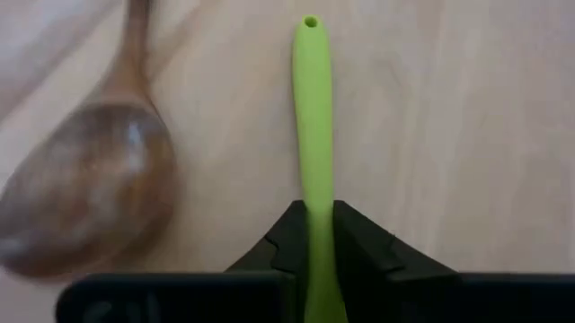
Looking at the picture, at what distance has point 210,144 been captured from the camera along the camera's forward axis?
11.2cm

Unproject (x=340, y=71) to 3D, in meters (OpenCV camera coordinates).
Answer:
(0.023, -0.041, 0.131)

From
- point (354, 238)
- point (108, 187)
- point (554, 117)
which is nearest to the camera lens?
point (354, 238)

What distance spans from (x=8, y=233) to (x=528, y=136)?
0.633ft

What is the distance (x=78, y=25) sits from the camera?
13.8 centimetres

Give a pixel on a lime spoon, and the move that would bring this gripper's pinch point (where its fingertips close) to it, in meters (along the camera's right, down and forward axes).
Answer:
(313, 107), offset (-0.001, -0.041, 0.007)

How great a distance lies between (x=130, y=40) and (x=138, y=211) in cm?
8.4

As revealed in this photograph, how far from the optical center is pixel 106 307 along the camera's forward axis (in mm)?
36

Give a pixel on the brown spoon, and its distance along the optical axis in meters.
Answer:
[85, 194], 0.094 meters

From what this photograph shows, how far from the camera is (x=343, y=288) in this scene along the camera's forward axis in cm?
8.6

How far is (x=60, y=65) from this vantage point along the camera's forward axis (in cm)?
12.7

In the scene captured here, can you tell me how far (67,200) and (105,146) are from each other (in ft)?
0.069

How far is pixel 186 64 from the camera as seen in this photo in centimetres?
12.7

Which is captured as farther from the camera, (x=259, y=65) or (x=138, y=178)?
(x=259, y=65)

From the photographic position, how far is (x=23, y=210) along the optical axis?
3.62 inches

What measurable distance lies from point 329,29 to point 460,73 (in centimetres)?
6.5

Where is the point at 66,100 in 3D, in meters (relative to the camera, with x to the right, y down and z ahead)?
(-0.090, -0.025, 0.117)

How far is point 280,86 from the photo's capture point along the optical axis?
12.5 cm

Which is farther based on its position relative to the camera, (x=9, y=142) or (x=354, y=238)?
(x=9, y=142)
